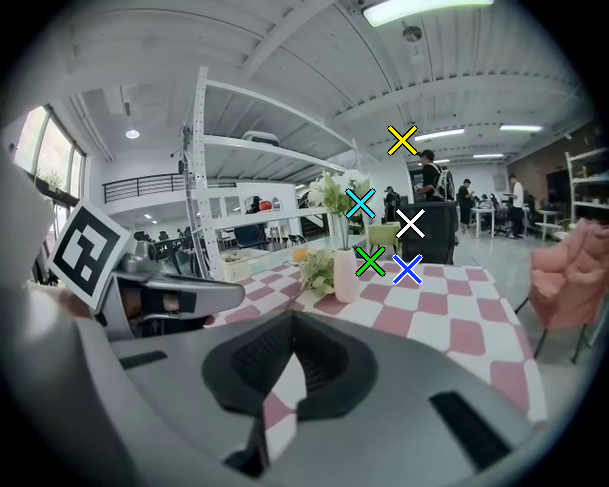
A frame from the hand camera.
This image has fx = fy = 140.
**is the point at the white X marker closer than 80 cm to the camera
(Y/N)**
N

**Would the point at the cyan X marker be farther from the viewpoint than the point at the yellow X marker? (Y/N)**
N

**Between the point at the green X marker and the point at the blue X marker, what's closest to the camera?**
the point at the blue X marker

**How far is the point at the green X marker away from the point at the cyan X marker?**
33.8 cm

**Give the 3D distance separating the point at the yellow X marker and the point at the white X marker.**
381.7 cm

